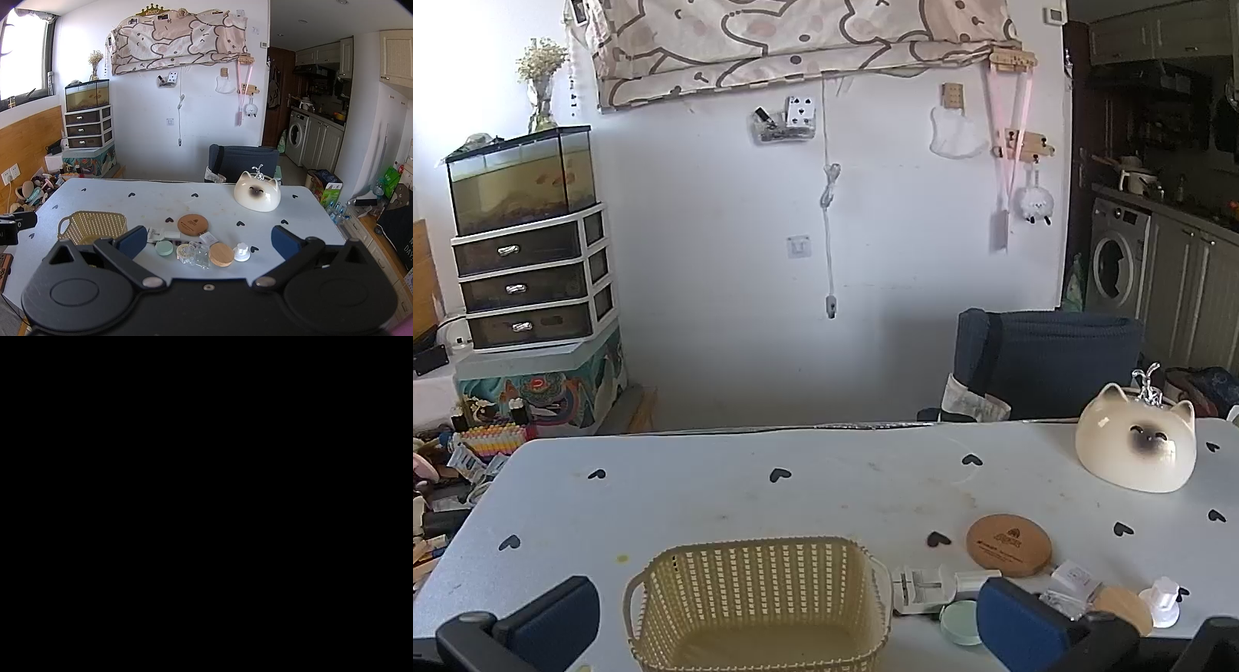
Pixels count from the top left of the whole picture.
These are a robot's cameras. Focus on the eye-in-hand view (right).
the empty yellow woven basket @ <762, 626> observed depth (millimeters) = 471
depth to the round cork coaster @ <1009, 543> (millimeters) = 570
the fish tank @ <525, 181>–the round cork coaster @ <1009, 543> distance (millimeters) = 1170
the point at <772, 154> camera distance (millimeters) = 1293
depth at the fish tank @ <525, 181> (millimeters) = 1113
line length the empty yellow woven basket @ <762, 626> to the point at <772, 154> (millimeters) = 1075
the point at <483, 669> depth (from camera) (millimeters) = 62
